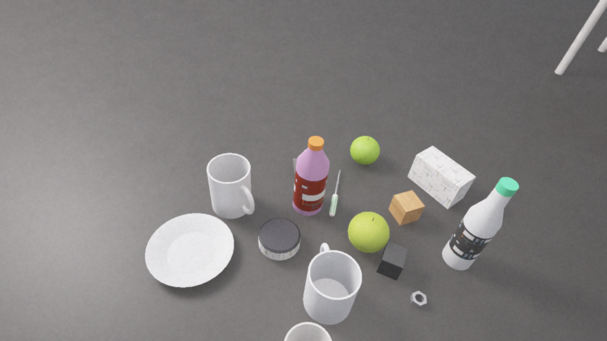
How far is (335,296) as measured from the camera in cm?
68.1

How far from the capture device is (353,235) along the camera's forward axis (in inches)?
28.48

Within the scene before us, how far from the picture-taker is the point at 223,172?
2.625 ft

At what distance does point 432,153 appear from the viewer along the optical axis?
34.60 inches

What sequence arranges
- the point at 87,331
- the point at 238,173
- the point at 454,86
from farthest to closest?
the point at 454,86, the point at 238,173, the point at 87,331

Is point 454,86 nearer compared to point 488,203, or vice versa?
point 488,203

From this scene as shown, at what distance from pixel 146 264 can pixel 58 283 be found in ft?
0.510

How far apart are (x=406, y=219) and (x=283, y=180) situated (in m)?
0.298

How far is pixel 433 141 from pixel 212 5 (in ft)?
3.674

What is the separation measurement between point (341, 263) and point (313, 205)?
0.168m

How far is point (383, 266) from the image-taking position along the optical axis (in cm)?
70.6

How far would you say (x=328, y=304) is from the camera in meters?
0.591

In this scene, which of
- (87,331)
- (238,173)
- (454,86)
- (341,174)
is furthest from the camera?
(454,86)

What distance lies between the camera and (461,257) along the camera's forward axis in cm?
71.9

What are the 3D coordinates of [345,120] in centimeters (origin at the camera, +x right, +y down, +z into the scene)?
(12.4, -14.6, 107.1)

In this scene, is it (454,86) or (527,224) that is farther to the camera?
(454,86)

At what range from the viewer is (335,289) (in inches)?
27.18

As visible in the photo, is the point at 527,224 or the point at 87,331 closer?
the point at 87,331

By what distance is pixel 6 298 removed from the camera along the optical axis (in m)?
0.634

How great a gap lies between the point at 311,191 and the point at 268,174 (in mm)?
174

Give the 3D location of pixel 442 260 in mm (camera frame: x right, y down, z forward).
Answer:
(291, 187, 761)

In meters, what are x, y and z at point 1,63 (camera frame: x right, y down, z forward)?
(-0.941, -0.334, 1.134)

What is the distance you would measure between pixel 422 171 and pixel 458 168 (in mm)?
81
